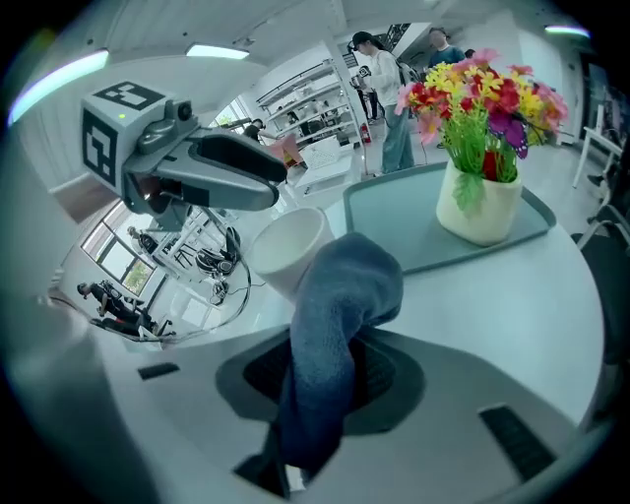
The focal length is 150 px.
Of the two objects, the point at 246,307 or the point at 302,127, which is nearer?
the point at 246,307

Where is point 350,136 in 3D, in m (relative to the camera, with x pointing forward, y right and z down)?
(2.743, 0.686, -2.494)

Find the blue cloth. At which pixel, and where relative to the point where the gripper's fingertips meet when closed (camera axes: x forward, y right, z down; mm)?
(340, 295), offset (-28, 18, -29)

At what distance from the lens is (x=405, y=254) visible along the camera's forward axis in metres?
0.17

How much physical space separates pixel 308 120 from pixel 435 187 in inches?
140.21

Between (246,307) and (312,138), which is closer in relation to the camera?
(246,307)

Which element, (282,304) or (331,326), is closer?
(331,326)

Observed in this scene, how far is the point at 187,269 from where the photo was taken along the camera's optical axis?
2.19 m

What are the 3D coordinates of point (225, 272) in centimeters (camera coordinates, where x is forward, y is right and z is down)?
(152.6, -106.2, 24.3)

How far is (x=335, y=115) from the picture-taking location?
96.32 inches

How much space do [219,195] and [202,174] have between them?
0.02 m

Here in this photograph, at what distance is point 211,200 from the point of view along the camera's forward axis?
10.0cm

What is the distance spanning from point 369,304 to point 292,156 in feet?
10.15

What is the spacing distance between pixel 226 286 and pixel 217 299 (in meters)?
0.17

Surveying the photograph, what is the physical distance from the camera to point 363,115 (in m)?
2.41

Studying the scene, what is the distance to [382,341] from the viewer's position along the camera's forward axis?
2.71 inches

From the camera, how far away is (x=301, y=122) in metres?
2.57

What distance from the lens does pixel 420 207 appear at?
0.674 feet

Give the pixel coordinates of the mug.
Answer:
(285, 252)
